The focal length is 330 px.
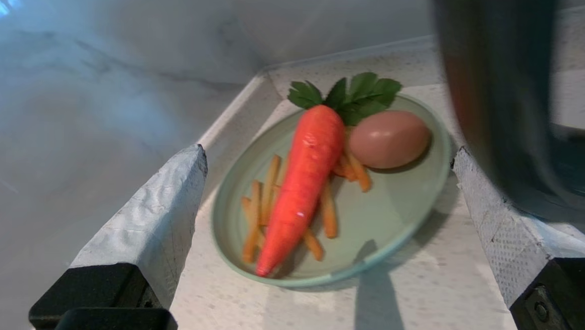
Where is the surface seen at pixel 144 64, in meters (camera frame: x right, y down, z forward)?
(-0.143, -0.097, 0.324)

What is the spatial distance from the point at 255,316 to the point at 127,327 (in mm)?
181

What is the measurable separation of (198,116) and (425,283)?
0.947 ft

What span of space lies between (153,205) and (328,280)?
13.0 centimetres

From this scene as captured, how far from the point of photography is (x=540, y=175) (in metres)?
0.07

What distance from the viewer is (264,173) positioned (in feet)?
1.09

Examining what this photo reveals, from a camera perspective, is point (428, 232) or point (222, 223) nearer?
point (428, 232)

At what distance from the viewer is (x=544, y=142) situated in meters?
0.07

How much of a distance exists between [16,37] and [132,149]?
116 mm

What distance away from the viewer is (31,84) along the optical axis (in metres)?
0.25

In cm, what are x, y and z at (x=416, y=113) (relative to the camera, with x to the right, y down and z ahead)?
(10.4, -4.3, 27.1)

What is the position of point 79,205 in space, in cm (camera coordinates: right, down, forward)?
(-18.0, 3.4, 28.1)

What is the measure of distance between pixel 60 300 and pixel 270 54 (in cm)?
40.4

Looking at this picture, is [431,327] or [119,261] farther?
[431,327]

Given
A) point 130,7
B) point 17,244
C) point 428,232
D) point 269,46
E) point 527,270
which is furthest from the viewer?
point 269,46

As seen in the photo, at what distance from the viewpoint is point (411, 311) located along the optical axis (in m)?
0.18

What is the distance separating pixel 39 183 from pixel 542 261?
316 mm

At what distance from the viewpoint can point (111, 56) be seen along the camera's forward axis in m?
0.30

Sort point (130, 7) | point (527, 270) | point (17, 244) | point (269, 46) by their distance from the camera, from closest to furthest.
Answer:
point (527, 270), point (17, 244), point (130, 7), point (269, 46)

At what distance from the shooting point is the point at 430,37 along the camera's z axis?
0.31m

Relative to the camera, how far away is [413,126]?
23.8 centimetres

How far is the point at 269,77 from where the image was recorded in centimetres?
44.2

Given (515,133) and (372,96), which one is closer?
(515,133)
